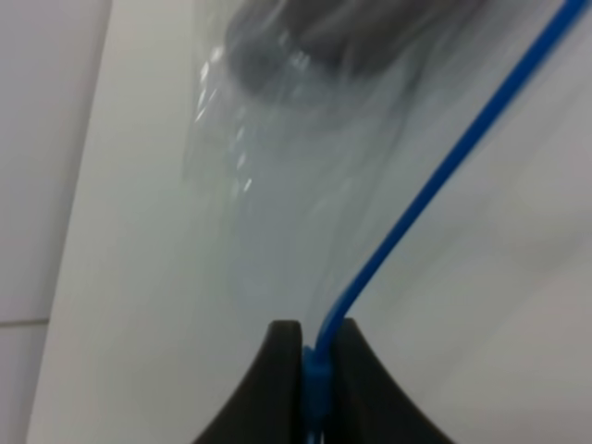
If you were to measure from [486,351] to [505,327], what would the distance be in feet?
0.034

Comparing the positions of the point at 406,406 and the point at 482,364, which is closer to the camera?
the point at 406,406

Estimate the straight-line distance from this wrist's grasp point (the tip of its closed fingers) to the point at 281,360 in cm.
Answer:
2.5

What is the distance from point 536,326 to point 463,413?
1.53 inches

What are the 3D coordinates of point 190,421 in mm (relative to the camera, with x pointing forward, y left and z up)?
(250, 49, -87)

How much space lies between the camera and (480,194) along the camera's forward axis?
0.616ft

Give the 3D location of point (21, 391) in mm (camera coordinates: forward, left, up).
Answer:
(393, 194, -115)

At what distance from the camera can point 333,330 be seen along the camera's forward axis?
0.114m

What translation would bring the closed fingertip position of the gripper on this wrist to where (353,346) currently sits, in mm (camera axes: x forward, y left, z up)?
(-16, -7, 7)

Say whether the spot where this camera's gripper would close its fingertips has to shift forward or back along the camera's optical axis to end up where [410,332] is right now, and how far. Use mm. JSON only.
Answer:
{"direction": "forward", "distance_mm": 78}

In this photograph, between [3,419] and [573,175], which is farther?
[3,419]

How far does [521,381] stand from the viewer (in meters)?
0.173

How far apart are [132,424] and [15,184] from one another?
0.584 ft

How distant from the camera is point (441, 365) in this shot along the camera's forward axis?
19.3 cm

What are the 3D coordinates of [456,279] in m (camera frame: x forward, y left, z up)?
(0.192, -0.053, -0.018)

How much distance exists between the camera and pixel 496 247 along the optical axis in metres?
0.183

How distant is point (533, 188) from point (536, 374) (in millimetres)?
57

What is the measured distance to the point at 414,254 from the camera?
0.669 feet

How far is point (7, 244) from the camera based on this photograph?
0.366 metres

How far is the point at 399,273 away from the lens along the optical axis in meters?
0.208

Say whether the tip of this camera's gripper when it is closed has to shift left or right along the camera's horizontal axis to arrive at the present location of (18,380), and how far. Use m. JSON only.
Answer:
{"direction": "left", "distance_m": 0.198}

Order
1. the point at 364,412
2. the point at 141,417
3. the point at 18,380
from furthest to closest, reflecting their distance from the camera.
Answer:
1. the point at 18,380
2. the point at 141,417
3. the point at 364,412

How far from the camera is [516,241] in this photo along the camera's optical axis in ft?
0.586

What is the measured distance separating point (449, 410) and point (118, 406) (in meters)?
0.174

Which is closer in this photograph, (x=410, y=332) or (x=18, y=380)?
(x=410, y=332)

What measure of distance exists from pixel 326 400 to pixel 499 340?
9.2 cm

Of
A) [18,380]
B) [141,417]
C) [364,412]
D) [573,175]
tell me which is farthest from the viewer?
[18,380]
